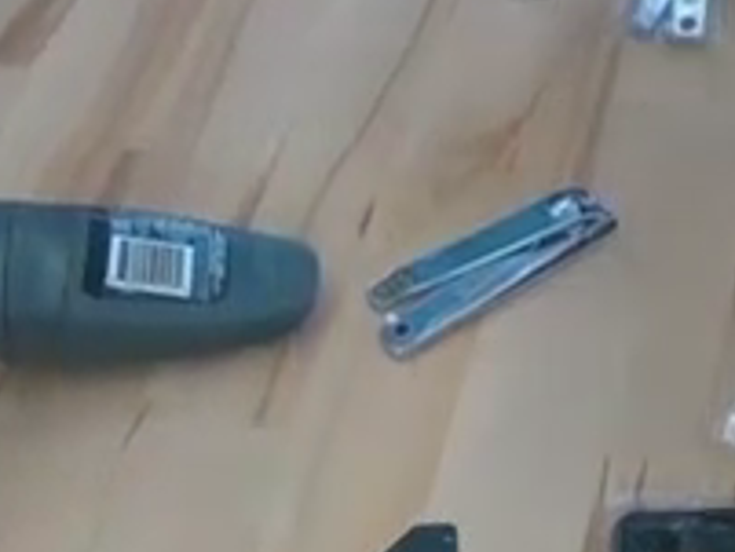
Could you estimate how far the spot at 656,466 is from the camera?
31.7 cm
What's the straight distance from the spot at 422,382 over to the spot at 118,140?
13.9 cm
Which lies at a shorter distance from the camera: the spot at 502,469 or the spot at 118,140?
the spot at 502,469
